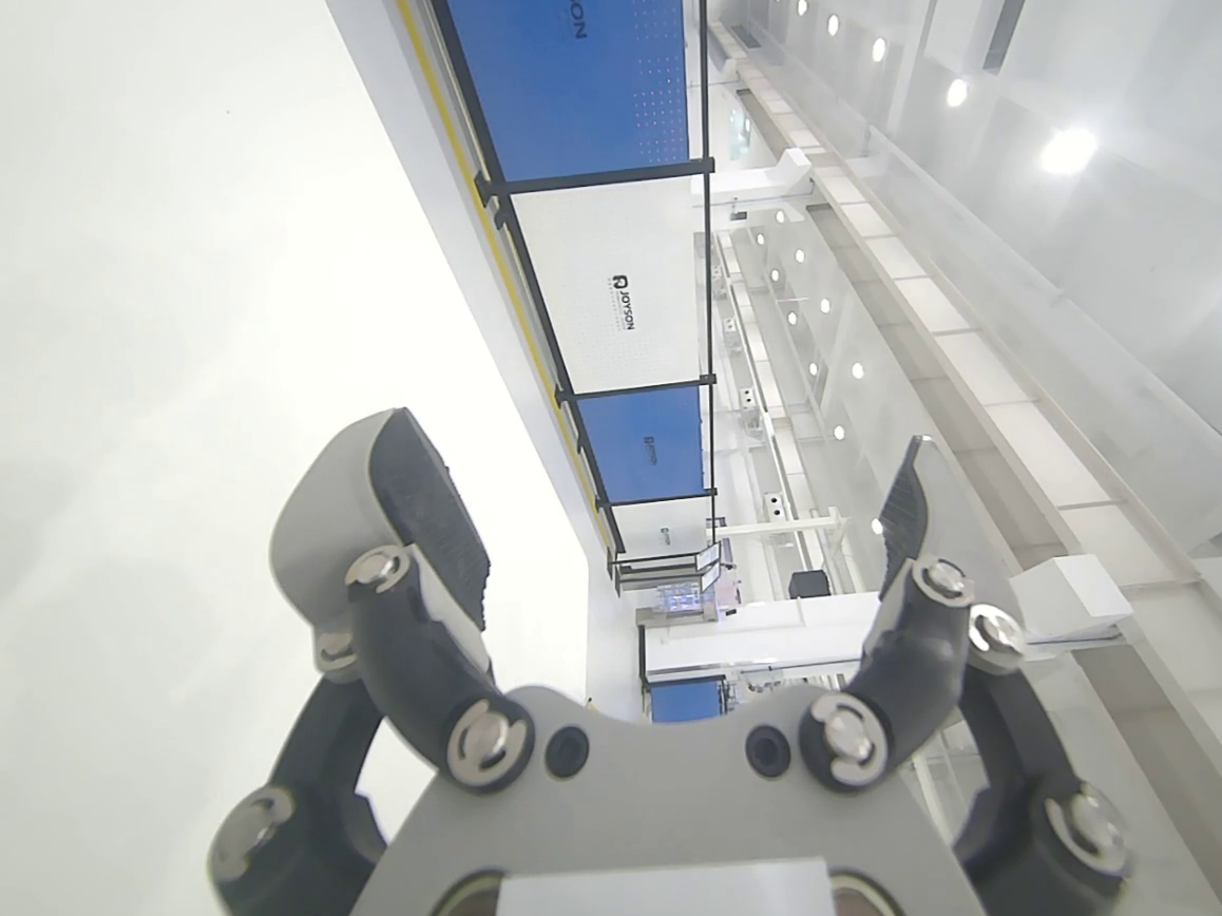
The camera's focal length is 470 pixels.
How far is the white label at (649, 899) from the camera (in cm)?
4.7
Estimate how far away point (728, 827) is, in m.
0.05
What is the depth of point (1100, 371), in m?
3.28
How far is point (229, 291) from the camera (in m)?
0.21
